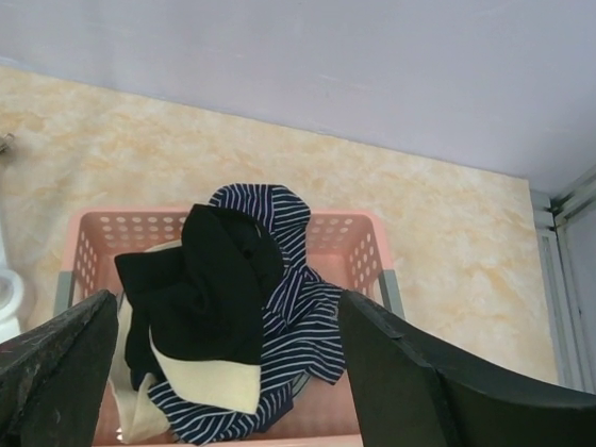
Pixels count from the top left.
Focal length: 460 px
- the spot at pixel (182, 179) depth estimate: 0.539m
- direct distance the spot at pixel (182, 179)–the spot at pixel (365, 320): 0.452m
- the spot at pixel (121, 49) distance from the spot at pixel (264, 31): 0.179m
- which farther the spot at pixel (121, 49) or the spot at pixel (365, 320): The spot at pixel (121, 49)
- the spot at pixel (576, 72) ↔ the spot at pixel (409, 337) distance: 0.518m
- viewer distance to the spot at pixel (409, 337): 0.104m
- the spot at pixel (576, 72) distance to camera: 0.513m
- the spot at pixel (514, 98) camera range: 0.547m
